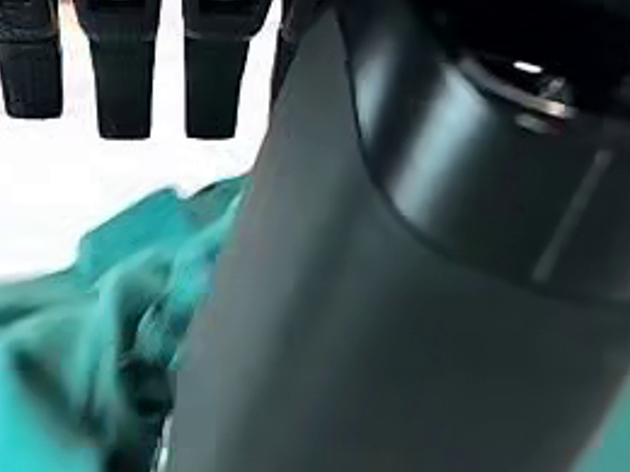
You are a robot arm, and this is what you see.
Prompt: Estimate how far from the lens the surface at (459,335) is. Use metres.
Response: 0.07 meters

Prompt: Of the surface at (216,272) and the surface at (146,325), which one is farther from the camera?
Response: The surface at (146,325)

Prompt: Can you estimate how far the surface at (393,289) is from the surface at (146,325)? Use metres.
Response: 0.12 meters

Prompt: Report the point-to-point distance between the surface at (354,83) and the surface at (582,395). Use metres.
Response: 0.03 meters

Prompt: Depth reading at the surface at (393,289)? Use metres.
Response: 0.06 meters

Prompt: How far is the surface at (216,272) from the surface at (306,223)? Use metres.
Response: 0.02 meters

Prompt: What distance separates the surface at (582,395) from the camera? Use metres.
Response: 0.07 meters

Prompt: How far does the surface at (306,223) lie from the point of view of this shot? Use metres.
Response: 0.07 meters

